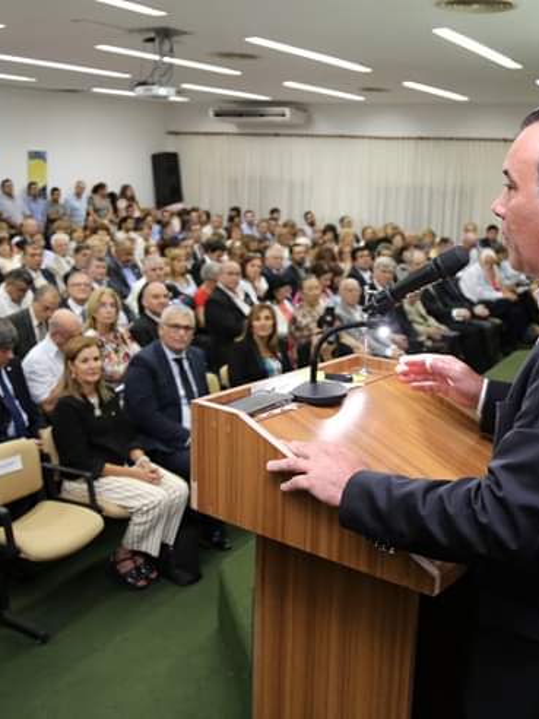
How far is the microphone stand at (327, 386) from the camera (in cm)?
183.0
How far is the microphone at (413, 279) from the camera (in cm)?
182.8
